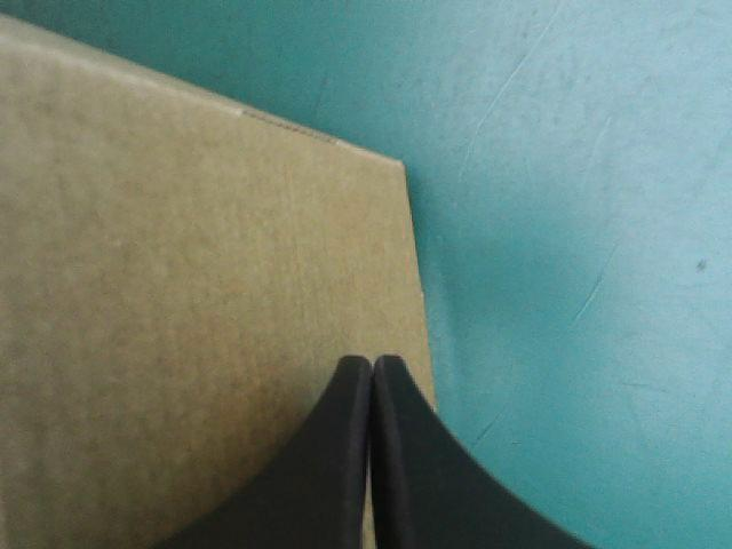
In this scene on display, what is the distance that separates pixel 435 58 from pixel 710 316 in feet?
0.496

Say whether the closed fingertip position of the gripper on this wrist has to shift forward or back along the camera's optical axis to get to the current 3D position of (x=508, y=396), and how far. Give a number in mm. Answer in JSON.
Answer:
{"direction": "forward", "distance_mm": 123}

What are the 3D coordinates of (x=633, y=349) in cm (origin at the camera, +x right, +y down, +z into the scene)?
(10.8, 4.1, 22.9)

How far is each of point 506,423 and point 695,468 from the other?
0.074 m

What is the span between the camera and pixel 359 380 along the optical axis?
10.4 centimetres

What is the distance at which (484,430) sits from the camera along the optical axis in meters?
0.249

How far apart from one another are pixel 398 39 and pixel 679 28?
0.110 metres

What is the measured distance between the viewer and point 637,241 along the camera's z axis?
0.226 m

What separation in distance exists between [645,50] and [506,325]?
12.2 centimetres

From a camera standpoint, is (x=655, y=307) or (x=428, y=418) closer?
(x=428, y=418)

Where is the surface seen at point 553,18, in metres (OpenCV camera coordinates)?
(0.076, -0.092, 0.229)

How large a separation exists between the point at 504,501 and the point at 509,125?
0.627 feet

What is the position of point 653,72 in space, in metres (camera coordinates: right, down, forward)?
(0.112, -0.068, 0.220)

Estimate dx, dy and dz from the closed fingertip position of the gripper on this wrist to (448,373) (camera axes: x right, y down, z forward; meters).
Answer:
(0.036, 0.024, 0.130)

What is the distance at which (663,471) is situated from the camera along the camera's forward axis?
0.229 meters

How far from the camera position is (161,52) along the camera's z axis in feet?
0.929

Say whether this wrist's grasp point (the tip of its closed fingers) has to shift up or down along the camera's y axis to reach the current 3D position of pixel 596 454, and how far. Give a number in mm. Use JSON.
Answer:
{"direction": "down", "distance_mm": 54}

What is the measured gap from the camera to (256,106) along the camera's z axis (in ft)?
0.886

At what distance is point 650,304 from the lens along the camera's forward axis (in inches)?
8.90

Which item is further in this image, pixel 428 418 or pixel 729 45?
pixel 729 45

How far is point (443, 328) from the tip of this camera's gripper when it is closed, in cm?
13.3

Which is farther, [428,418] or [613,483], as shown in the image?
[613,483]

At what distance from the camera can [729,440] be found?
0.221m

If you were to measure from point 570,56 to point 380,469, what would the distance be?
0.632 feet

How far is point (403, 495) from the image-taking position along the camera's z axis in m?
0.070
